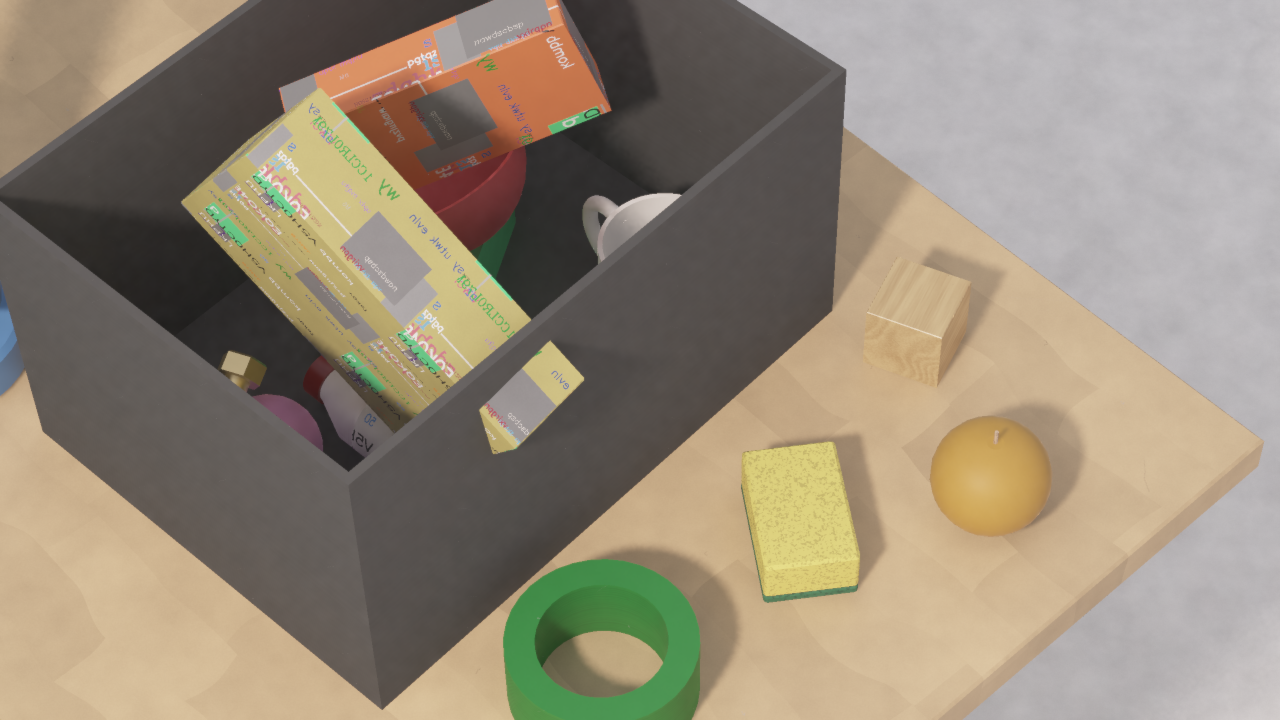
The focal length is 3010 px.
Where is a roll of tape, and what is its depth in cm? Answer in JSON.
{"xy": [602, 608], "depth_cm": 174.4}
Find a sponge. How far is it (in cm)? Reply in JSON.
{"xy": [799, 522], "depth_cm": 176.5}
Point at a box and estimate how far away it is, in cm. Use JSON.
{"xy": [466, 88], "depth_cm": 175.2}
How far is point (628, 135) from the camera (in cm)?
194.5
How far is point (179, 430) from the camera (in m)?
1.686
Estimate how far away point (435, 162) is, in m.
1.802
